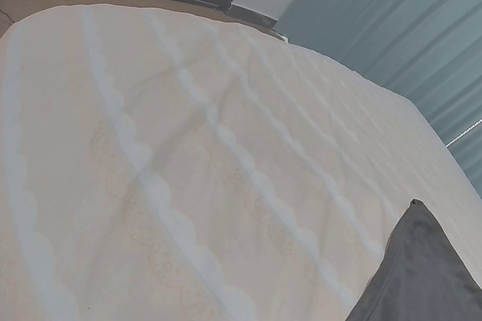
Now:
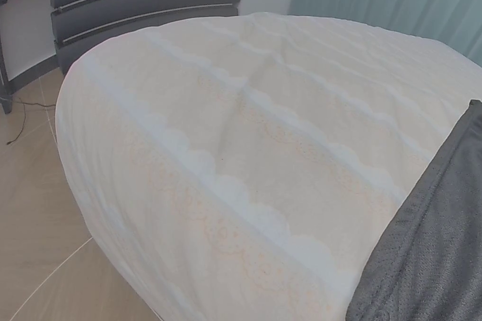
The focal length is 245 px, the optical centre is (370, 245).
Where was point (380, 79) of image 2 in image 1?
[325, 161]
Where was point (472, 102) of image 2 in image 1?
[413, 202]
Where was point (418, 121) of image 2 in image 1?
[346, 235]
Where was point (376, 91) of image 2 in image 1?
[313, 184]
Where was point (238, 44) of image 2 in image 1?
[175, 72]
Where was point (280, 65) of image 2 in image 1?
[209, 125]
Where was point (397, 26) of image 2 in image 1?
[377, 69]
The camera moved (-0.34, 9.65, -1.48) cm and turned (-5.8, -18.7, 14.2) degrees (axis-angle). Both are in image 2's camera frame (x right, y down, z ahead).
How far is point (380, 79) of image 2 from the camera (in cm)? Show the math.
Match in image 1: (325, 161)
Lens distortion: too large to triangulate
Depth ≈ 27.9 cm
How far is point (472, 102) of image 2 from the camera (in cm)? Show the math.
Match in image 1: (413, 202)
Lens distortion: too large to triangulate
Depth ≈ 33.0 cm
